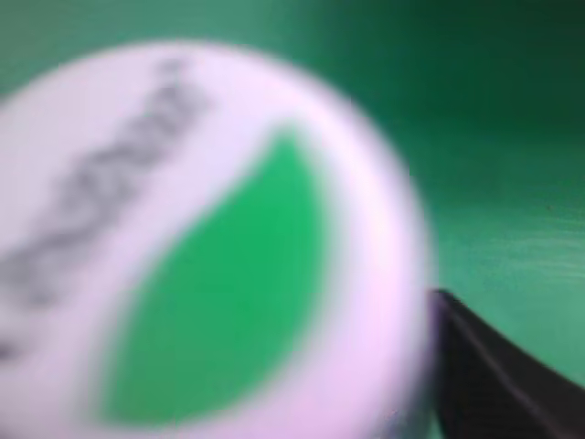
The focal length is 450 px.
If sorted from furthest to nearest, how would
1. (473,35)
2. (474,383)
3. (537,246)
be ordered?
(473,35)
(537,246)
(474,383)

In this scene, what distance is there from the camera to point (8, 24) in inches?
11.92

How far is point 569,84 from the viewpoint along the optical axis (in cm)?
25.3

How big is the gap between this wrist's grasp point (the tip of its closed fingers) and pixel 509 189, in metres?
0.16

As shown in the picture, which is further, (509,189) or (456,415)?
(509,189)

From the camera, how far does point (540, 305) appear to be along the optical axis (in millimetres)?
213

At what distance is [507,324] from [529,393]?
154 millimetres

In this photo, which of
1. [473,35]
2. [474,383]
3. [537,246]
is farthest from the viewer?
[473,35]

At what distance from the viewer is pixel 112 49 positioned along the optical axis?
28.8 cm

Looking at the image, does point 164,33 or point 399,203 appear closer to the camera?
point 399,203

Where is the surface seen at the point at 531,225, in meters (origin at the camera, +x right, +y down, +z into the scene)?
(0.119, 0.011, 0.227)

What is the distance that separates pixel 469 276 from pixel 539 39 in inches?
5.94

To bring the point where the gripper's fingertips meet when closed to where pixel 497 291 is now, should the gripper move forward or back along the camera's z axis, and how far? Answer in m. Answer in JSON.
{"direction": "forward", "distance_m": 0.096}

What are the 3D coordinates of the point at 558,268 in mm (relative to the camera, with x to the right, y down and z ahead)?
(128, 31, 218)

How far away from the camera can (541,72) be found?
258mm

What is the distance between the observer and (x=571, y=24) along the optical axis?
0.878ft

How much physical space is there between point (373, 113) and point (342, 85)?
26 millimetres

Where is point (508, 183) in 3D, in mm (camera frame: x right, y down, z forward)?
(112, -11, 236)

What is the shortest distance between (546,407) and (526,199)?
0.608 feet

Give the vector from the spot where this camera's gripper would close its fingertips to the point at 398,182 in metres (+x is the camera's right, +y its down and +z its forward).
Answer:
(0.055, -0.043, 0.120)

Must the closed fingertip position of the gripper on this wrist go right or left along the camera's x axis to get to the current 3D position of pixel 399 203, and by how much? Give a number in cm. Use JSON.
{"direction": "right", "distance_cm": 5.4}

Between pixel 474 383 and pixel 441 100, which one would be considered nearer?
pixel 474 383

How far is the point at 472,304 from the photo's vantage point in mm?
216

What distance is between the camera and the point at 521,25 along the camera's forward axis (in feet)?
0.89

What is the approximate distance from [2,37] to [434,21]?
27.9 centimetres

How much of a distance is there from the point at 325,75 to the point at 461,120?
8.2 cm

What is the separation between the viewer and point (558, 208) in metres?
0.23
